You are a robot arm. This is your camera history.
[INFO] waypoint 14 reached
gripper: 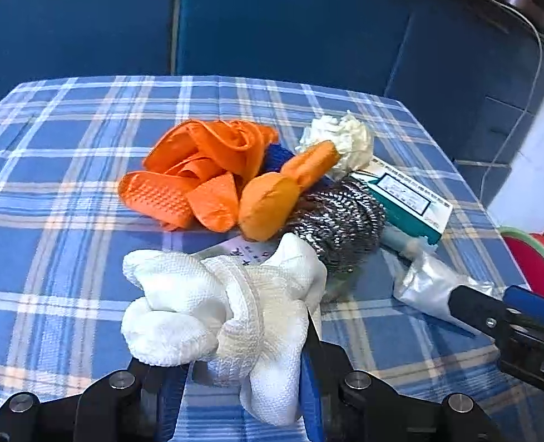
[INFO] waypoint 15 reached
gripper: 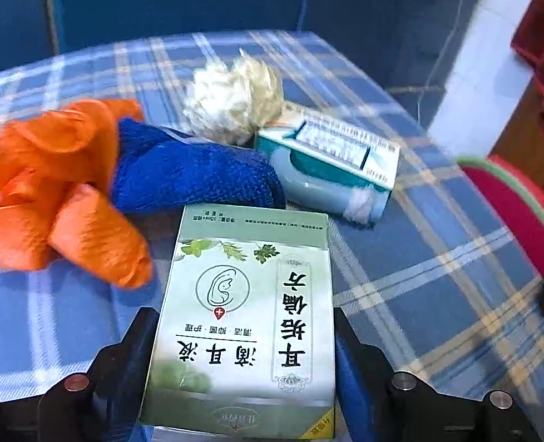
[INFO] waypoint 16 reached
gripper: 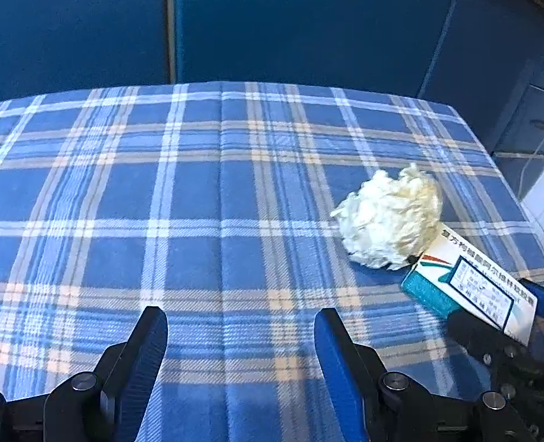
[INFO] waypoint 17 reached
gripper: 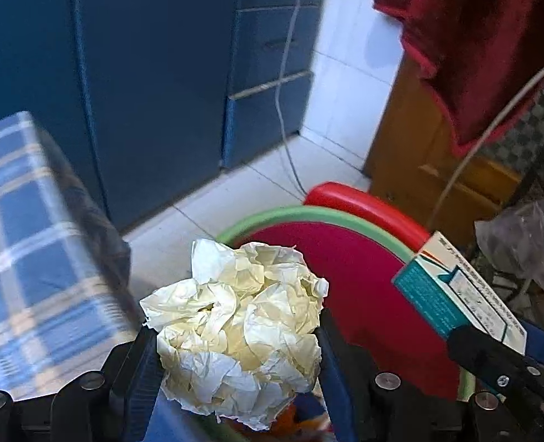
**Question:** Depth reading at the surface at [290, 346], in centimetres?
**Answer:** 9.4 cm

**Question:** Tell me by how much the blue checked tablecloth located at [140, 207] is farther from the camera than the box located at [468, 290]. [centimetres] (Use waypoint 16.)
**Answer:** 3.3 cm

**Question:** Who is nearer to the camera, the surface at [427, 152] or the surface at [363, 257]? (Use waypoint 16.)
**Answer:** the surface at [363, 257]

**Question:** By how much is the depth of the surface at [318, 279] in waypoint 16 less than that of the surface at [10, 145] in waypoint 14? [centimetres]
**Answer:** 6.1 cm

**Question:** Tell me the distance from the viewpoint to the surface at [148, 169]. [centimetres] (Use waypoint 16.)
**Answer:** 22.6 cm

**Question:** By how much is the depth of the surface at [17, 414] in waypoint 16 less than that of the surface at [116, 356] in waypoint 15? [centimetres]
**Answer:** 2.4 cm

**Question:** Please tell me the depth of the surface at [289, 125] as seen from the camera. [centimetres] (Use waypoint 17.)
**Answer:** 117.0 cm

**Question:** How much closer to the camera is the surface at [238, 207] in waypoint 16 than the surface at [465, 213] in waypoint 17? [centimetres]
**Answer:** 66.7 cm

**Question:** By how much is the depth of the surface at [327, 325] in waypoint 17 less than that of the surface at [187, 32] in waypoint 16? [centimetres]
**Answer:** 30.9 cm

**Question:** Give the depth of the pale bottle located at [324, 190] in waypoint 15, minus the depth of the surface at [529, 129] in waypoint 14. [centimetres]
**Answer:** -80.6 cm

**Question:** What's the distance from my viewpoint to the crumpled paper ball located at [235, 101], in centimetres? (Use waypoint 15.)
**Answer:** 18.5 cm

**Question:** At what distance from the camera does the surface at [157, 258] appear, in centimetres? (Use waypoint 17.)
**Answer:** 82.0 cm

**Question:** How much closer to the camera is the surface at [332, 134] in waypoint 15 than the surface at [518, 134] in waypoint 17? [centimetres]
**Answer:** 48.7 cm

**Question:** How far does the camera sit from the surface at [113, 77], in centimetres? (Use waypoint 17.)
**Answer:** 54.0 cm

